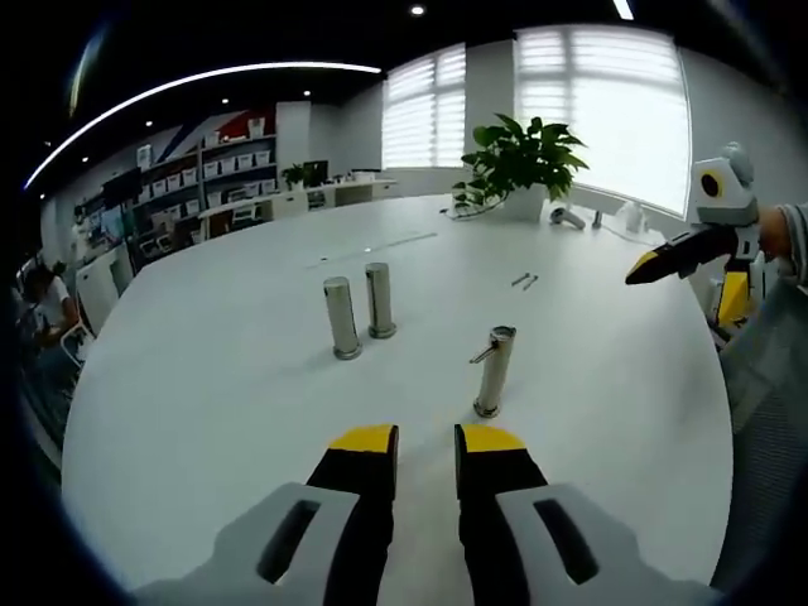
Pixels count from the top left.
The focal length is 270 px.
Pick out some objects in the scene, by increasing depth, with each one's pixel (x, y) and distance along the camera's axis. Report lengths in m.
- silver metal cylinder: [496, 356]; 0.140 m
- silver metal cylinder: [337, 292]; 0.187 m
- silver metal cylinder: [381, 325]; 0.236 m
- green potted plant: [514, 166]; 0.692 m
- green potted plant: [293, 176]; 2.700 m
- black computer monitor: [316, 172]; 3.081 m
- white storage box: [227, 164]; 3.321 m
- white storage box: [244, 160]; 3.501 m

